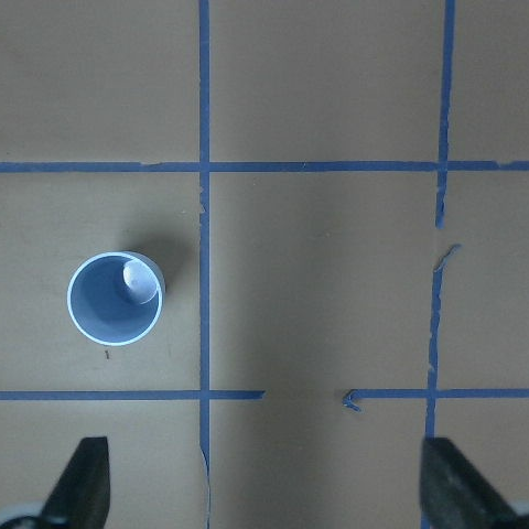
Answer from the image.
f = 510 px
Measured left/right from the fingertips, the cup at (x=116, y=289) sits 124 millimeters to the left.
